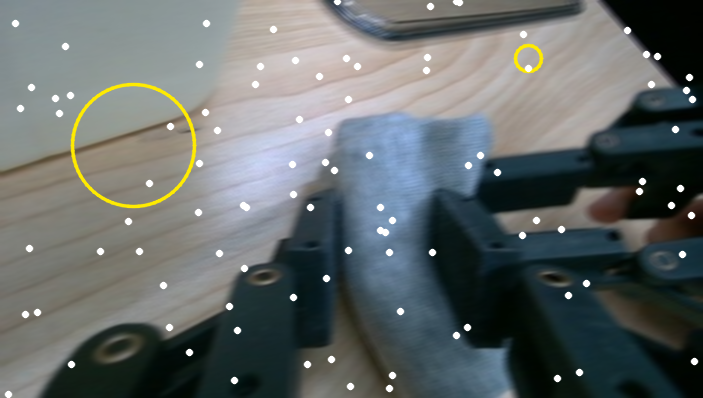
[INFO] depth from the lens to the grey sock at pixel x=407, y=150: 9.5 centimetres
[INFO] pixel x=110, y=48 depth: 6.9 centimetres
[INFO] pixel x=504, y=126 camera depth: 19.1 centimetres
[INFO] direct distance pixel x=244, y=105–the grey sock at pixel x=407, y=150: 6.1 centimetres
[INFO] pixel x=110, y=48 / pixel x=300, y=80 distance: 7.8 centimetres
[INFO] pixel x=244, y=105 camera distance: 12.3 centimetres
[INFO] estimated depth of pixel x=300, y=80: 14.0 centimetres
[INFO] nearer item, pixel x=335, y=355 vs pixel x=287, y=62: pixel x=335, y=355
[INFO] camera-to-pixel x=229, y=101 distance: 12.1 centimetres
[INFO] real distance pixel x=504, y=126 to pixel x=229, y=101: 14.1 centimetres
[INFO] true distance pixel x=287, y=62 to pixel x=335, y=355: 10.8 centimetres
